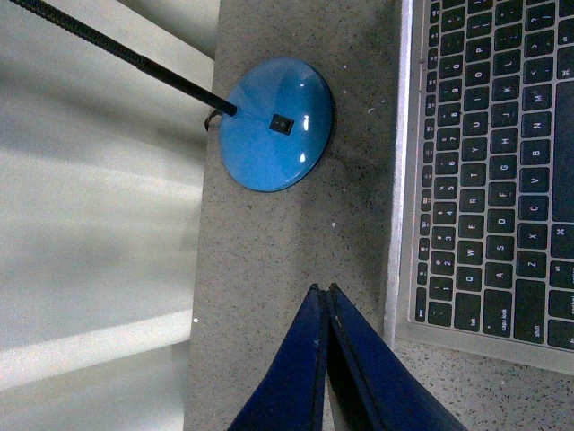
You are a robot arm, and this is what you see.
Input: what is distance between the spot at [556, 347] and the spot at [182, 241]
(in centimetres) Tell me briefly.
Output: I'd say 38.8 cm.
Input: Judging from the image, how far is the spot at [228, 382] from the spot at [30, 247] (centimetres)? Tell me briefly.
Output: It's about 23.4 cm.
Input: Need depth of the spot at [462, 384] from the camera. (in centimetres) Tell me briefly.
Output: The spot at [462, 384] sits about 26.0 cm away.
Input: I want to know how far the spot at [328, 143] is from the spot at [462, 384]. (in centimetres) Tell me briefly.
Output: It comes to 22.8 cm.
